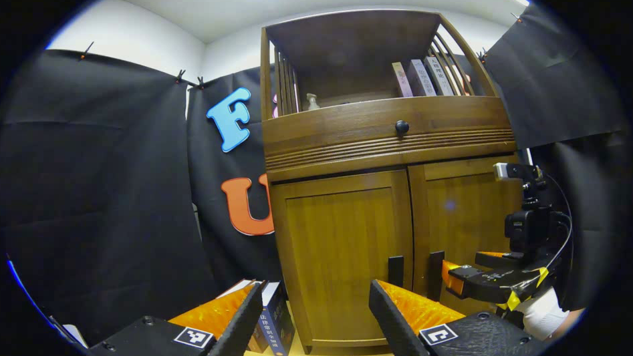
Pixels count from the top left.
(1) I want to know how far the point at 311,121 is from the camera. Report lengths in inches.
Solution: 15.6 in
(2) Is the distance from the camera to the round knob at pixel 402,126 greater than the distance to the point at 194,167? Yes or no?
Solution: no
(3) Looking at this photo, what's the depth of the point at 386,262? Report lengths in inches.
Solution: 14.2 in
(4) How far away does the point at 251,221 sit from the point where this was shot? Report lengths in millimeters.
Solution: 879 mm
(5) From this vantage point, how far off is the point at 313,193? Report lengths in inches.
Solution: 15.4 in
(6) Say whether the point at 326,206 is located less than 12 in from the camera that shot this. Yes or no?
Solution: no
